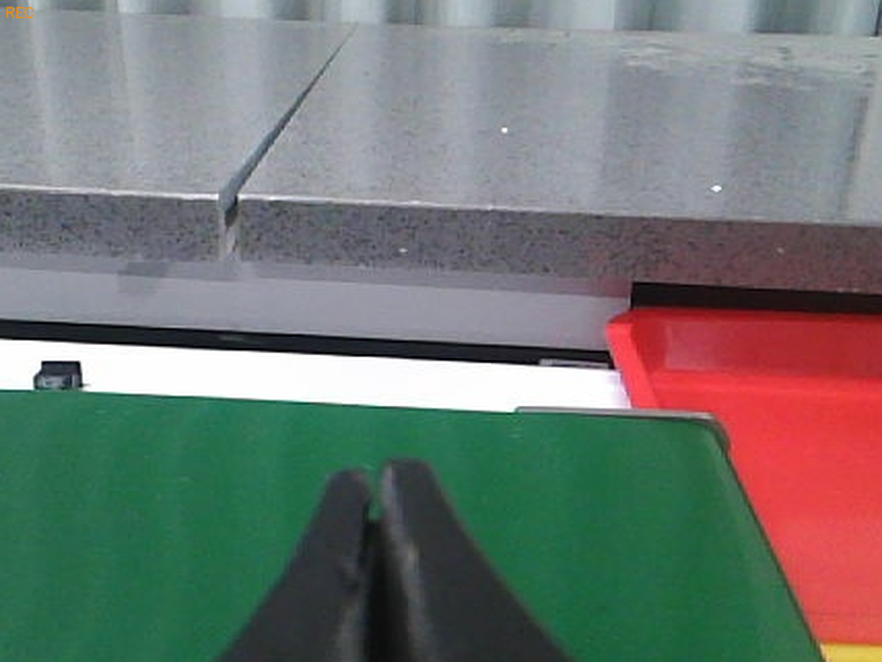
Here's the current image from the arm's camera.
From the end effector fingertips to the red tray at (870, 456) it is 17.4in.
